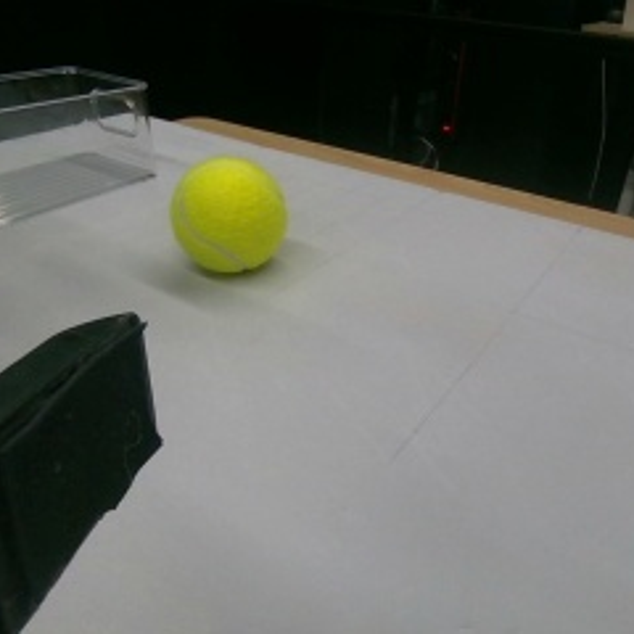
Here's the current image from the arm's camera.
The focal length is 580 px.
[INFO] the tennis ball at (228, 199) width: 6 cm
